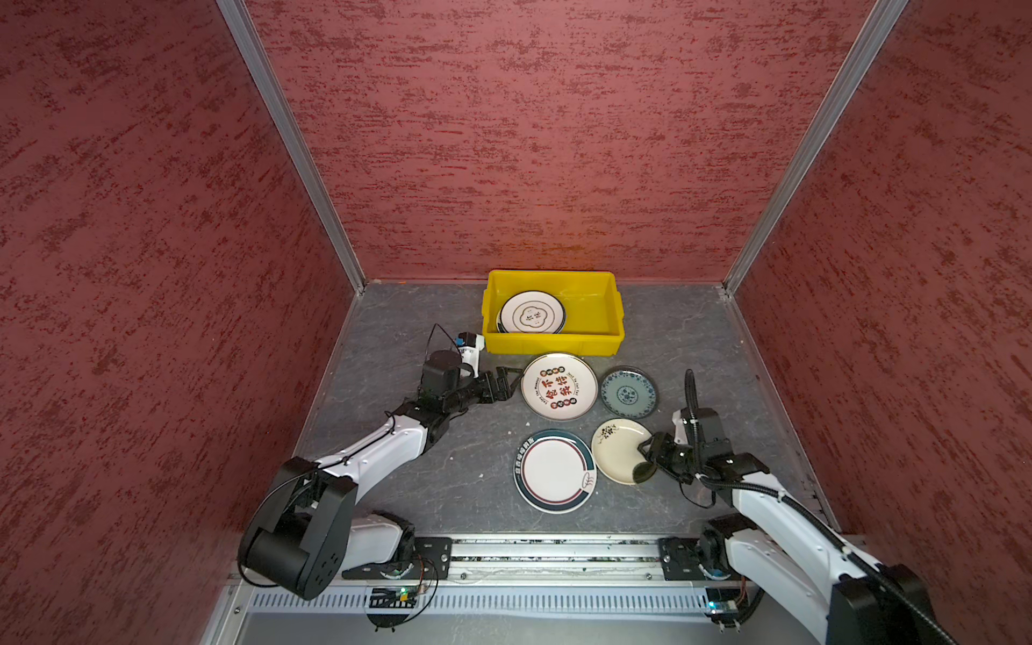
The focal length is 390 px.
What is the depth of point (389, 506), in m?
0.82
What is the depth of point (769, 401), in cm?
102.4
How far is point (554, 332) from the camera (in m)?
1.05
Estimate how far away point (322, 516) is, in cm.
42.5
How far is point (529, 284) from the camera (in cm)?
118.7
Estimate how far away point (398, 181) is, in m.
1.01
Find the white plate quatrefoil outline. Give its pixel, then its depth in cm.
(523, 312), 112.0 cm
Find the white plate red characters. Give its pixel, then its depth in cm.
(557, 386), 100.4 cm
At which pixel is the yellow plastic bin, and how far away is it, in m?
(594, 324), 1.138 m
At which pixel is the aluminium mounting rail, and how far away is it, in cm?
(477, 589), 72.3 cm
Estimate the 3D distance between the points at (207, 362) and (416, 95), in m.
0.67
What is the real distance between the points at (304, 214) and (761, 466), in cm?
112.5
